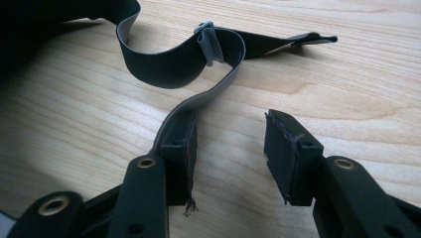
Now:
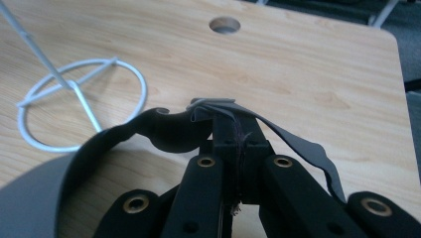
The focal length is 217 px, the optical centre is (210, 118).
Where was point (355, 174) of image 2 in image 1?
[371, 23]
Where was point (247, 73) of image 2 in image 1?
out of view
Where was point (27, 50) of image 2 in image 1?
out of view
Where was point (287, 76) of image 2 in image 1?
out of view
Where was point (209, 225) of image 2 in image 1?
on the gripper
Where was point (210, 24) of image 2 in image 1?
out of view
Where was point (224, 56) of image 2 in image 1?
out of view
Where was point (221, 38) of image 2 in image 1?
out of view
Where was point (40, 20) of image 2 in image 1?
out of view
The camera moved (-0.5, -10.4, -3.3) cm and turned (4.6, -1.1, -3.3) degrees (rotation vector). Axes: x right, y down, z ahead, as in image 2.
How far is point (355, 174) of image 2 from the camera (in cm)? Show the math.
Match in image 1: (371, 23)
Lens distortion: small
Corrected for the turn = (371, 23) rotated by (-4.6, 1.1, 3.3) degrees = (377, 51)
Disparity in y = 51 - 174 = -123 px
Pixels from centre = 51 - 118 = -67 px
Depth = (focal length * move down - pixels from centre * move ahead) / disparity = (217 * (-10.4) - (-67) * (-3.3)) / (-123) = (-2256.8 - 221.1) / (-123) = -2477.9 / (-123) = 20.1 cm
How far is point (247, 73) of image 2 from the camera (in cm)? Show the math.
Match in image 1: out of view, so can't triangulate
Depth by eye ≈ 27.7 cm
